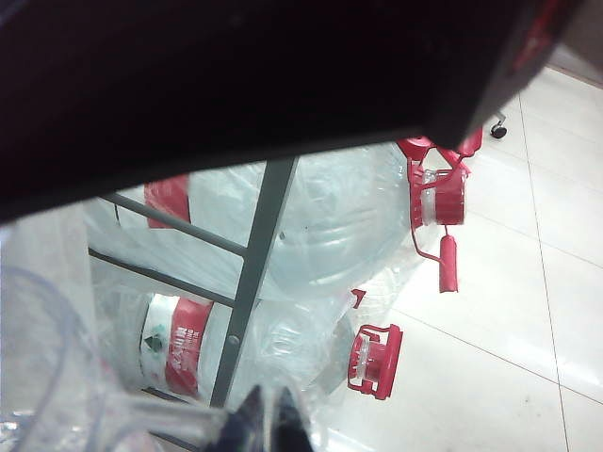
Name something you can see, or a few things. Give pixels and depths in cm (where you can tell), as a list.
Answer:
- plastic mug [52,377]
- grey metal rack [254,264]: 36.2 cm

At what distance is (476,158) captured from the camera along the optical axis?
5.133 feet

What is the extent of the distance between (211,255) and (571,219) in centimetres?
139.8

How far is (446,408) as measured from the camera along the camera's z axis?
844 millimetres

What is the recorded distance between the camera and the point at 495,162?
62.01 inches

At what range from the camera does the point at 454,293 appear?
3.492ft

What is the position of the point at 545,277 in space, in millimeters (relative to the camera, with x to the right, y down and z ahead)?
(655, 139, 1190)

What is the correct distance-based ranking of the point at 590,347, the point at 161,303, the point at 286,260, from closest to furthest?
1. the point at 286,260
2. the point at 161,303
3. the point at 590,347

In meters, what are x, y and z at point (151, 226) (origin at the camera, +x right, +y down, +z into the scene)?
(-0.157, -0.001, 0.424)

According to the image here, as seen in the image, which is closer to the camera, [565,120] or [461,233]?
[461,233]

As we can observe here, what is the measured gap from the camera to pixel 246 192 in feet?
1.266

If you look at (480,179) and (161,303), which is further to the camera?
(480,179)

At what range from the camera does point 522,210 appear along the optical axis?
139.8 cm

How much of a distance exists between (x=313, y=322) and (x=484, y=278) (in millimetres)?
706

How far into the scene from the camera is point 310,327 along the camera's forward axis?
584 millimetres

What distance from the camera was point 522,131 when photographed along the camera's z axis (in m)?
1.812

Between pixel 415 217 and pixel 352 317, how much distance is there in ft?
1.011

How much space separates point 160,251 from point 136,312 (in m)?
0.202
